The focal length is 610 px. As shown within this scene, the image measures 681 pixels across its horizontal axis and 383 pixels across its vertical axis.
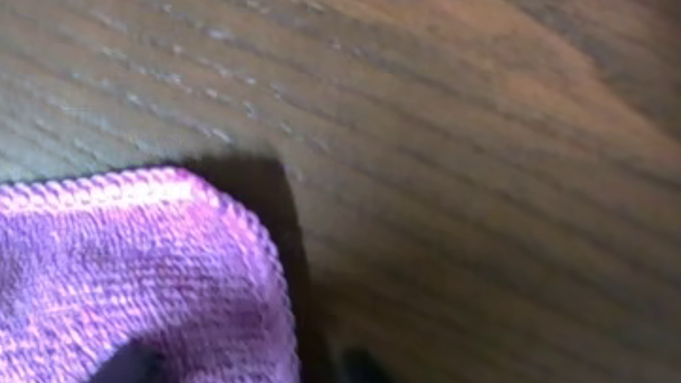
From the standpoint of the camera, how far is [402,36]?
0.325 feet

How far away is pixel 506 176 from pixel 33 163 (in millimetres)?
79

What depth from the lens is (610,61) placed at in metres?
0.10

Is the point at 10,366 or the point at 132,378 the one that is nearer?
the point at 132,378

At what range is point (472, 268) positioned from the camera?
10.0 cm

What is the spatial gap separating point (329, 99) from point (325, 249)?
0.02 metres

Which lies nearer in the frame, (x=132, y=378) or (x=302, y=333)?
(x=132, y=378)

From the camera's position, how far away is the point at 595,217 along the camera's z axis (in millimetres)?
100

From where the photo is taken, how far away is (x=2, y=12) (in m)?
0.10

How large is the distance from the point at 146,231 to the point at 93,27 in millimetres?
36

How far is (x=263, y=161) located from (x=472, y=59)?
0.04 m

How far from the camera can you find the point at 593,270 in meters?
0.10

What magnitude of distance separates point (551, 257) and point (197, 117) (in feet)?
0.20

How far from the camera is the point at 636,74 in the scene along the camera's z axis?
99mm

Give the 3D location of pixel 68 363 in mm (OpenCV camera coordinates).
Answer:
(-46, 29, 99)

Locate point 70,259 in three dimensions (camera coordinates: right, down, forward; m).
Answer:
(-0.046, 0.012, 0.098)

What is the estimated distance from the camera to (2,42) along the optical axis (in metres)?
0.10

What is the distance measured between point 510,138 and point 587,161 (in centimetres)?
1.2

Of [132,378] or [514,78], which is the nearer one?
[132,378]

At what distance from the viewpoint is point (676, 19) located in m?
0.10

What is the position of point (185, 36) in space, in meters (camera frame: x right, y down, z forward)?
(-0.026, -0.026, 0.099)
